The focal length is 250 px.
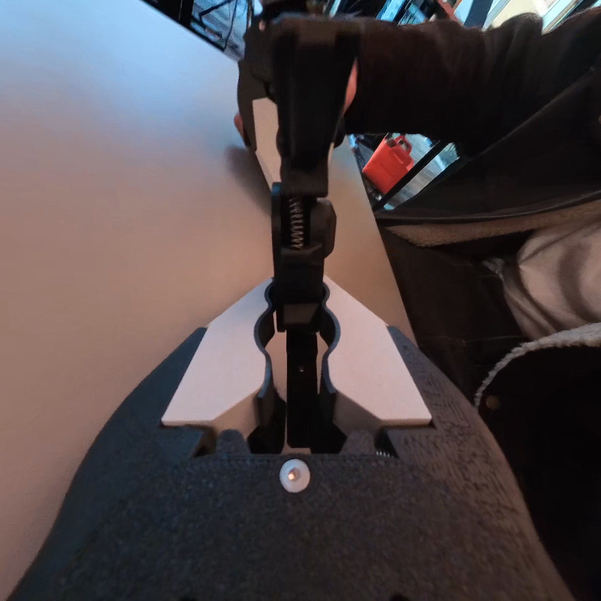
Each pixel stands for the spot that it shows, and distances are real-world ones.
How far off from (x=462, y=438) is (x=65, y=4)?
0.424 metres

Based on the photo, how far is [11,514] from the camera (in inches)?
3.56

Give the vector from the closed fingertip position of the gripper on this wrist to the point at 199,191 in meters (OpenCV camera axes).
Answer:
(-0.083, -0.076, 0.055)

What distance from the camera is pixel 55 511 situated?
0.096m

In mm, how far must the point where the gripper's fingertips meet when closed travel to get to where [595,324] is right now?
292

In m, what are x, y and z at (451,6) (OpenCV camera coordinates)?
(1.197, -2.328, 1.994)

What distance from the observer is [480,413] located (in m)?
0.285

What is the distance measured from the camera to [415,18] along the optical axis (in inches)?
96.51

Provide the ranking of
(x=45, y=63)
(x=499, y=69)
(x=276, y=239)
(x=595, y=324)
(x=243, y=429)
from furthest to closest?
1. (x=499, y=69)
2. (x=595, y=324)
3. (x=45, y=63)
4. (x=276, y=239)
5. (x=243, y=429)

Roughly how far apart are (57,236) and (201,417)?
147 mm

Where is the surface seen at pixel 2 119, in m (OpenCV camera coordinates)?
(-0.180, -0.109, 0.153)

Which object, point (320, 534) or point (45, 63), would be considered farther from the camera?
point (45, 63)

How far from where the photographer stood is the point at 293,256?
0.296 feet

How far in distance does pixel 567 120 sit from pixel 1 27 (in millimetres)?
523

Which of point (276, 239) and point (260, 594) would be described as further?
point (276, 239)

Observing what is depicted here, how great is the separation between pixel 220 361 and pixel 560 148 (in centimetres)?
43.3

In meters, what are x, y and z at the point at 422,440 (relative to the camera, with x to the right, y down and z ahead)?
(0.029, 0.033, 0.060)

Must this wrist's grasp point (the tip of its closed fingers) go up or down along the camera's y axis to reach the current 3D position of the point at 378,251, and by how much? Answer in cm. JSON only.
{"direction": "up", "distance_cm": 4.7}

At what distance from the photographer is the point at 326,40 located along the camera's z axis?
0.054 metres

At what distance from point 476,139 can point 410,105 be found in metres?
0.128

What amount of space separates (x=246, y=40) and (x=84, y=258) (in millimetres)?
218

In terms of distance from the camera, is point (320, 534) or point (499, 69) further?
point (499, 69)

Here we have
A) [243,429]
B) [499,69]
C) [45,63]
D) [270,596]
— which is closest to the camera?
[270,596]

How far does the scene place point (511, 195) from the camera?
0.321 metres

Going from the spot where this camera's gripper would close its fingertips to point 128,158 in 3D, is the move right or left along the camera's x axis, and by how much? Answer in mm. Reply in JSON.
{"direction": "left", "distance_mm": 127}

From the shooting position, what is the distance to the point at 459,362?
1.047ft

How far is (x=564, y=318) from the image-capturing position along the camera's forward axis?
30.3 centimetres
